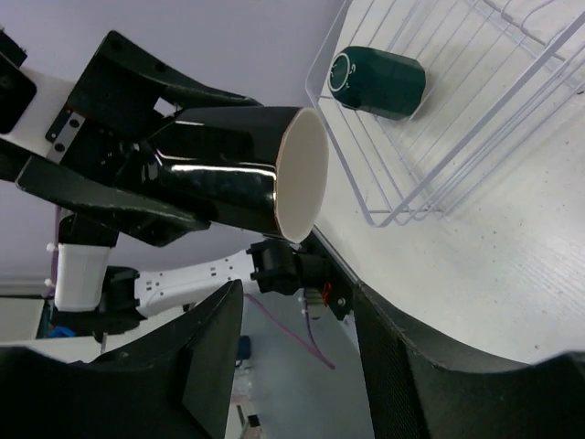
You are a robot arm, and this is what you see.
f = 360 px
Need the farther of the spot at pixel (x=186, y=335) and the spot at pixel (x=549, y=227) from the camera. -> The spot at pixel (x=549, y=227)
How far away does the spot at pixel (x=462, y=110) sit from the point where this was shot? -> 18 inches
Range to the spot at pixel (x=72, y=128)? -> 10 inches
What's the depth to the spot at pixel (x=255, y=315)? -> 38 inches
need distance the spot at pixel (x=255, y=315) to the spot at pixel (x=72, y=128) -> 31 inches
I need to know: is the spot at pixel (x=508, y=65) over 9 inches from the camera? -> Yes
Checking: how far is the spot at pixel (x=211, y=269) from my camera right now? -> 23 inches
